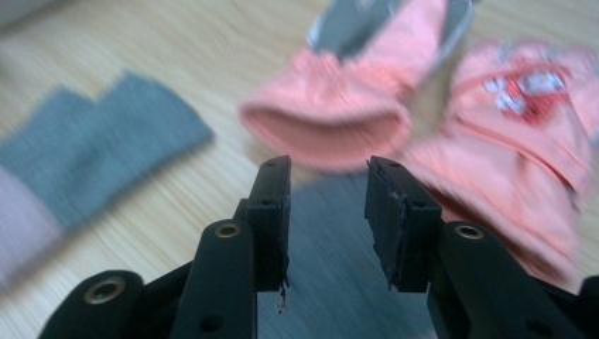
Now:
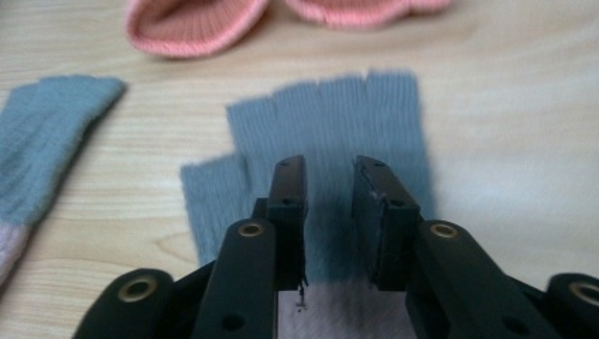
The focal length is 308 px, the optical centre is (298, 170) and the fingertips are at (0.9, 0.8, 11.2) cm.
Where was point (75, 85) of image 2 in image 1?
[172, 108]
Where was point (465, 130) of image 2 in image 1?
out of view
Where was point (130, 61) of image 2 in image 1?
[228, 109]
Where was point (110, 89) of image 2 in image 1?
[197, 133]
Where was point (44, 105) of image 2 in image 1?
[139, 111]
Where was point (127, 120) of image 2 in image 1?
[196, 176]
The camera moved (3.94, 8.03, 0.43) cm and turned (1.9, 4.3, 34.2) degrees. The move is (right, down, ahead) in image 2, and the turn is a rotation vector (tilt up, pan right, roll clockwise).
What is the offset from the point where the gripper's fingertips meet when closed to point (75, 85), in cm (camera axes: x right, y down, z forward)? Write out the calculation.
Match in image 1: (172, 108)
Lens distortion: small
Without the rotation = (172, 108) rotated by (-1.9, -4.3, -34.2) degrees = (135, 207)
Shift in y = 207 - 85 = 122 px
Pixels from centre = 207 - 170 = 37 px
Depth = (focal length * move down - pixels from centre * move ahead) / shift = (308 * 8.03 - 37 * 0.43) / 122 = (2473.24 - 15.91) / 122 = 2457.33 / 122 = 20.1 cm
Right of the camera ~ -14.7 cm
Down from the camera ~ -5.6 cm
Offset = (right, down, depth) - fingertips = (-14.7, -5.6, 20.1) - (0.9, 0.8, 11.2) = (-15.6, -6.4, 8.9) cm
Between the fingers? no
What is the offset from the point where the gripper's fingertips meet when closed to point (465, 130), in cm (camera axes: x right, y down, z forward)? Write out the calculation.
Match in image 1: out of view, so can't triangulate
Depth by eye ~ 13.6 cm
Right of the camera = (x - centre x) * depth / focal length = (465 - 298) * 13.6 / 308 = 7.4 cm
Down from the camera = (y - centre y) * depth / focal length = (130 - 170) * 13.6 / 308 = -1.8 cm
Offset = (right, down, depth) - fingertips = (7.4, -1.8, 13.6) - (0.9, 0.8, 11.2) = (6.5, -2.6, 2.4) cm
Between the fingers? no
